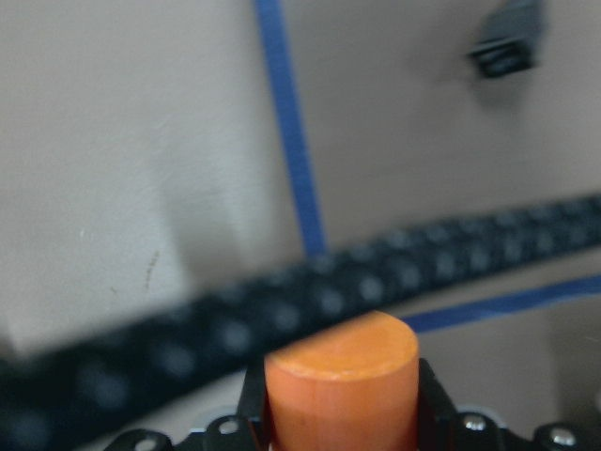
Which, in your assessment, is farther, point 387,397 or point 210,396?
point 210,396

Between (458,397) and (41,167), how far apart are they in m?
0.208

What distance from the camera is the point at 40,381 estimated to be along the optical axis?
0.118 m

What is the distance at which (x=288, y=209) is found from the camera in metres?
0.185

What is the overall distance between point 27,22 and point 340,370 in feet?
0.567

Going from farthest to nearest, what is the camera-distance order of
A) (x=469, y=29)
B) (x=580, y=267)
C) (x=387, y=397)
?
1. (x=580, y=267)
2. (x=469, y=29)
3. (x=387, y=397)

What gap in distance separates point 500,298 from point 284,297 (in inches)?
4.13

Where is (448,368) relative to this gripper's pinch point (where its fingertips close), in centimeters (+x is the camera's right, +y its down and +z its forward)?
(5.4, 0.8, 4.0)

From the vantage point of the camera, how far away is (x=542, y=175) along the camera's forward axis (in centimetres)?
18.7

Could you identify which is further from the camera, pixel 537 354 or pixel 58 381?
pixel 537 354

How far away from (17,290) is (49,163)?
0.187 feet

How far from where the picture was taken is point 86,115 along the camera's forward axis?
174mm

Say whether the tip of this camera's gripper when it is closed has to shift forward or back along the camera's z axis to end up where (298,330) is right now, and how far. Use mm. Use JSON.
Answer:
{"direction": "back", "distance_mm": 19}

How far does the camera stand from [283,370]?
0.115m

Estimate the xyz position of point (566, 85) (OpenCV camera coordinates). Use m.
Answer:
(0.110, -0.059, 0.181)

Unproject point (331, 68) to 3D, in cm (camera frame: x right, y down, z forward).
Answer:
(1.1, -6.4, 17.5)

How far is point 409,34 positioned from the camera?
0.571 feet

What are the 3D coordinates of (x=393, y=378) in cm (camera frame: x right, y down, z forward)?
(2.3, 3.8, 11.1)

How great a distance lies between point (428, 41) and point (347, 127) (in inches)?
1.83

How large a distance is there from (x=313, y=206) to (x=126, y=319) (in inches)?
3.75

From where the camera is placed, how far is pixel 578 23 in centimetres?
17.7

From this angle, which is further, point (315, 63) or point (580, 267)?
point (580, 267)

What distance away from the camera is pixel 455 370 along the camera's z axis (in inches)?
7.89

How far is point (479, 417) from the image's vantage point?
0.361 ft

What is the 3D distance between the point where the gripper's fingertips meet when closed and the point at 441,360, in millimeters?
64

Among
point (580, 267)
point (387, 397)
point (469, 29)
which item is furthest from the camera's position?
point (580, 267)

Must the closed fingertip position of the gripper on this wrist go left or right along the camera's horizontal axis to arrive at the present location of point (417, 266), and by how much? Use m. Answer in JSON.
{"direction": "right", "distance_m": 0.037}
